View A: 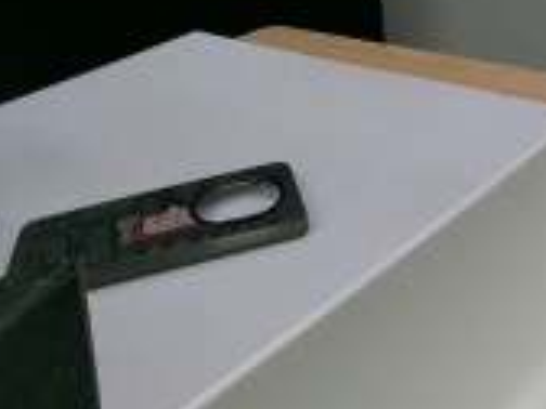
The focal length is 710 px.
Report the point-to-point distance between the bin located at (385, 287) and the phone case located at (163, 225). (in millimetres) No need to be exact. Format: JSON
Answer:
{"estimate_mm": 238}
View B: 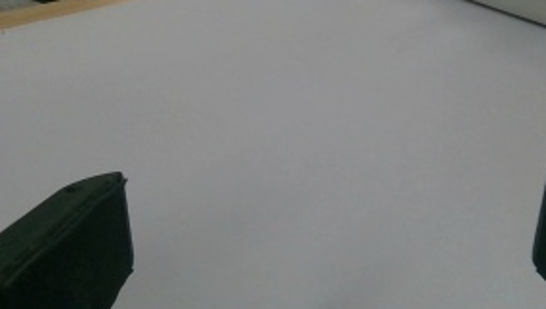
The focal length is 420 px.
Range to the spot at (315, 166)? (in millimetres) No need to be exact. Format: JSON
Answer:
{"estimate_mm": 223}
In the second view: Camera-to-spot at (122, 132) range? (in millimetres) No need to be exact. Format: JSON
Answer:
{"estimate_mm": 245}
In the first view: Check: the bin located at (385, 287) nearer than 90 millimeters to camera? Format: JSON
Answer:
{"estimate": false}
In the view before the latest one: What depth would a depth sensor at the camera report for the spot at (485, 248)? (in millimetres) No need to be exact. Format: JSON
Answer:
{"estimate_mm": 211}
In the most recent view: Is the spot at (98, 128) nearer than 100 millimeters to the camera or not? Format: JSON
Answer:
{"estimate": false}
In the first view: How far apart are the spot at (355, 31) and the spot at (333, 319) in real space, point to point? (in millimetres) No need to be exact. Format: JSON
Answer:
{"estimate_mm": 1660}
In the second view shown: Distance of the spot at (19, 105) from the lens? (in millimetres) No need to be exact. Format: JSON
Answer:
{"estimate_mm": 266}
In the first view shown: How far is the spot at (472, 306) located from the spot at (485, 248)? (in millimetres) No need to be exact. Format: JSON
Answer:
{"estimate_mm": 19}
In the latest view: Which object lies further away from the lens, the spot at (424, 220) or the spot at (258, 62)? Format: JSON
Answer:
{"estimate": "spot at (258, 62)"}
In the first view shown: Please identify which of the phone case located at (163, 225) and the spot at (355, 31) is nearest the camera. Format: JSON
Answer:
{"estimate": "phone case located at (163, 225)"}
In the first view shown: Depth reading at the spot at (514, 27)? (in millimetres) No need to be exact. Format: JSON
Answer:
{"estimate_mm": 1678}
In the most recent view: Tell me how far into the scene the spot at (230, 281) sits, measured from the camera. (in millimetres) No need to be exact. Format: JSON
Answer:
{"estimate_mm": 170}
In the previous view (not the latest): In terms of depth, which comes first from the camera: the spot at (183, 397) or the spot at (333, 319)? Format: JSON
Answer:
{"estimate": "spot at (333, 319)"}
